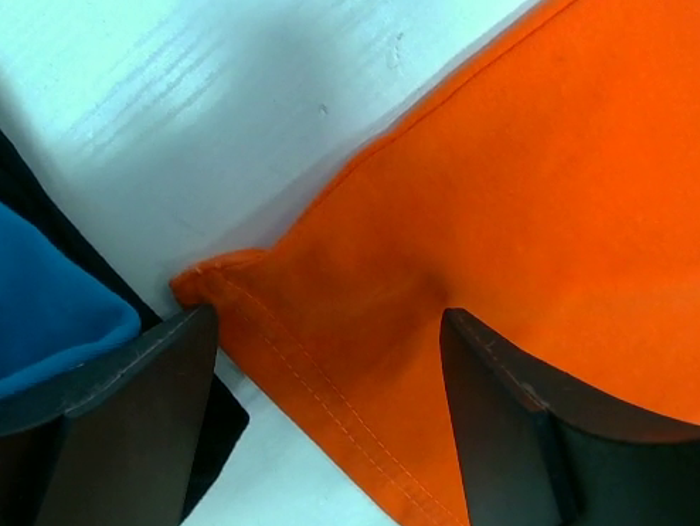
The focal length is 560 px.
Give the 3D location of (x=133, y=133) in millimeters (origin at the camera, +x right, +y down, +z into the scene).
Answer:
(-54, -32, 136)

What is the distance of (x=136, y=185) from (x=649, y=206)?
0.142 meters

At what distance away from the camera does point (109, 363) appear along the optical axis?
101 mm

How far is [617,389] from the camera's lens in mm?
180

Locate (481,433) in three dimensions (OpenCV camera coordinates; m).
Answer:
(0.026, 0.033, 0.108)

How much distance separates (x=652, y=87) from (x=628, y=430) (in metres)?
0.116

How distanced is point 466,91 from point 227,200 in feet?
0.223

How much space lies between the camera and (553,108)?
146 millimetres

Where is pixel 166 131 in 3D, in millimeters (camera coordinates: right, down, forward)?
(-46, -33, 137)

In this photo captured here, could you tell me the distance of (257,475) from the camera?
17.6 cm

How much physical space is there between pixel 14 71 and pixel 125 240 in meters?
0.047

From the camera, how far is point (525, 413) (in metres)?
0.082

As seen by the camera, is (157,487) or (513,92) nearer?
(157,487)

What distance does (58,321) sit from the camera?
11.5 cm

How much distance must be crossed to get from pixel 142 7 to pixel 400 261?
0.296ft

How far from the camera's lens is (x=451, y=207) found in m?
0.150

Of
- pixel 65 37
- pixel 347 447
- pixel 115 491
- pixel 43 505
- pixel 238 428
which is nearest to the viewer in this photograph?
pixel 43 505

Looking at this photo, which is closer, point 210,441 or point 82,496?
point 82,496

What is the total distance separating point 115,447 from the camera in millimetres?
89

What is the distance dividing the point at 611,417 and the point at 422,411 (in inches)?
4.03

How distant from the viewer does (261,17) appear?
5.17 inches

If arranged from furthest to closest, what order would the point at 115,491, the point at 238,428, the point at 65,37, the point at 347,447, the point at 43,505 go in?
the point at 347,447
the point at 238,428
the point at 65,37
the point at 115,491
the point at 43,505

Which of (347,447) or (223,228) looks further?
(347,447)
